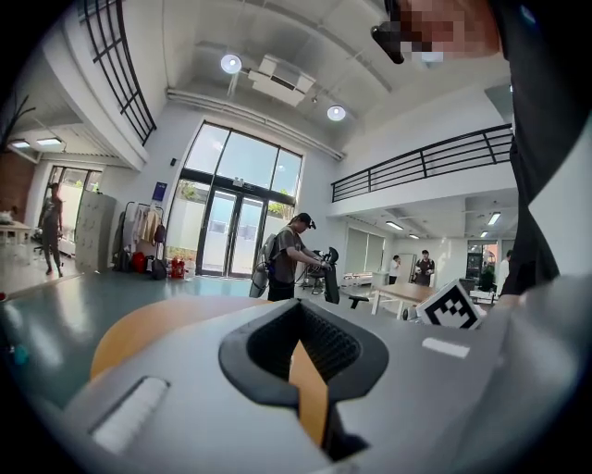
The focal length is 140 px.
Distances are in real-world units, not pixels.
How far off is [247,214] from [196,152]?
221.6 centimetres

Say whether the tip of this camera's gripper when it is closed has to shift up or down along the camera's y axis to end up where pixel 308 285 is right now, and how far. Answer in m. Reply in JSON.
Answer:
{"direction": "down", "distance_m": 1.370}

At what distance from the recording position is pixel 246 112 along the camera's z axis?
299.5cm

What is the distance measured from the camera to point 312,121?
411.5cm

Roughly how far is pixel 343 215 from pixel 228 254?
3437 millimetres

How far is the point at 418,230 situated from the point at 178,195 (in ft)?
24.967

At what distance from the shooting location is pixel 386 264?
5.798 m

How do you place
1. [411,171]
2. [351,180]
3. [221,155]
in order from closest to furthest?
[411,171] → [221,155] → [351,180]

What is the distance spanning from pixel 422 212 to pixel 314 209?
3078mm

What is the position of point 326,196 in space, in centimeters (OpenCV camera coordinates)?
(101.1, -121.5, 451.1)

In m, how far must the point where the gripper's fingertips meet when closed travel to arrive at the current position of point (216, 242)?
3.748

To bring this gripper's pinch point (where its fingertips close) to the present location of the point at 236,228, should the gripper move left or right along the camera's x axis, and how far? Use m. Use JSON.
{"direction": "left", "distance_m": 1.586}

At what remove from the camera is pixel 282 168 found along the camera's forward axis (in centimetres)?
413.0

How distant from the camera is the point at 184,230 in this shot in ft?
9.410

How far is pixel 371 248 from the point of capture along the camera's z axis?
18.784 feet

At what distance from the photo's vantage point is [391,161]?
2.852m

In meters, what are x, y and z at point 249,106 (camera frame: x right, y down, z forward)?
(-1.349, -3.642, 3.063)

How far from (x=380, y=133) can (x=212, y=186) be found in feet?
15.788

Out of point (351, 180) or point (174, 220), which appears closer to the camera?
point (174, 220)

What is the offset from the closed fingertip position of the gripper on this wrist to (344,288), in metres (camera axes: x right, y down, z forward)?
(1.669, 1.877, 4.452)

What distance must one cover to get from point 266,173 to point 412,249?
680.6 cm

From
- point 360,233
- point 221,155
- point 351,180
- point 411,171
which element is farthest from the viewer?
point 360,233

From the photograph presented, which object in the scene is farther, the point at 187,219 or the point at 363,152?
the point at 363,152

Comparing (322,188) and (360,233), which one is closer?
(322,188)

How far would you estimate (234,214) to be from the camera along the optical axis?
3479mm

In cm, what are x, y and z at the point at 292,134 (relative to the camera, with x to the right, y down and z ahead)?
(-11.3, -295.9, 369.5)

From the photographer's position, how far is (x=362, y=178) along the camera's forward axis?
3.599 metres
